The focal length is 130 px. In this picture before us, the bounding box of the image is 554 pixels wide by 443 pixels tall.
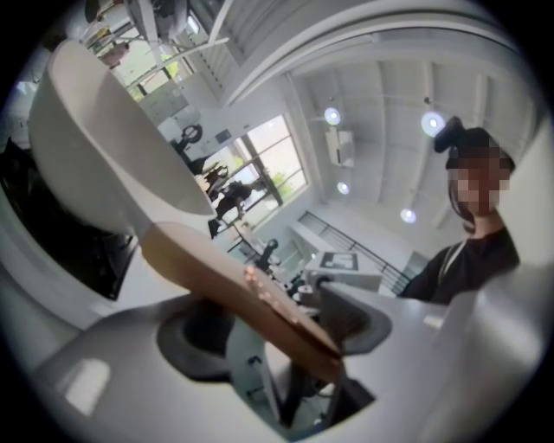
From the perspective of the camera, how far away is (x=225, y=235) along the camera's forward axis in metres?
4.685

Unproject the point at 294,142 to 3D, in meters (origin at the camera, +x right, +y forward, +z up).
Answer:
(0.690, 5.001, 3.395)

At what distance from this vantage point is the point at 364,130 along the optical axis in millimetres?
3638

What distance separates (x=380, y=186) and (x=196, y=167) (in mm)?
6819

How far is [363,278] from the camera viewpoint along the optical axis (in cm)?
11.7

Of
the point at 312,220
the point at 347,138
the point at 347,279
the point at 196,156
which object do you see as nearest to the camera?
the point at 347,279

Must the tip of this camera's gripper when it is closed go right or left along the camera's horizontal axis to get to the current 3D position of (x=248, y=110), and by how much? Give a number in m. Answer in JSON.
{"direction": "left", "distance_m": 0.962}

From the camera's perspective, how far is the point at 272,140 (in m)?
4.472

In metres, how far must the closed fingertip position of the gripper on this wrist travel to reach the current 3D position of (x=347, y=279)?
0.066

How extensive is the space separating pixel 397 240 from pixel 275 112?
690.6 centimetres

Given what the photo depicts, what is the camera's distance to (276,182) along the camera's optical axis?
17.943ft

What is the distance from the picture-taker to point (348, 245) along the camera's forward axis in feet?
16.626

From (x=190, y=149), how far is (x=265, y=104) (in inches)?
111.29

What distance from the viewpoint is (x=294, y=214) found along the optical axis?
252.76 inches

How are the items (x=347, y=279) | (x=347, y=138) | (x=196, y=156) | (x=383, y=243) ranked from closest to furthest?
(x=347, y=279)
(x=196, y=156)
(x=347, y=138)
(x=383, y=243)

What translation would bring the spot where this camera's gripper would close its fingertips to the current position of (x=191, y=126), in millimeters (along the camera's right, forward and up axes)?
(-736, 717, 856)

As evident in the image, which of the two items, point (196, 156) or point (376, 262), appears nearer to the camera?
point (196, 156)

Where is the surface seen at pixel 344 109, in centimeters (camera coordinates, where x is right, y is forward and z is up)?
(242.5, 355.5, 412.3)

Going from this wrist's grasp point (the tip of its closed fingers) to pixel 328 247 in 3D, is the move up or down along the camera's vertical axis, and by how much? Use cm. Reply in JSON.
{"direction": "down", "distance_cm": 101.2}

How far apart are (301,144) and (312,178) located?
175.8cm

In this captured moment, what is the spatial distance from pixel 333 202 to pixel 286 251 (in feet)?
12.265

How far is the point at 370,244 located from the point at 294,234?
360.1 centimetres

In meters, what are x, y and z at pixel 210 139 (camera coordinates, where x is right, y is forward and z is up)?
(-1.955, 3.144, 2.384)

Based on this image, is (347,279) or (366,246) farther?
(366,246)

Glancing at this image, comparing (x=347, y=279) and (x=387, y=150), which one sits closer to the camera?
(x=347, y=279)

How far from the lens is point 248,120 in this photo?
3.479 meters

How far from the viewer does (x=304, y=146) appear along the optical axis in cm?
505.2
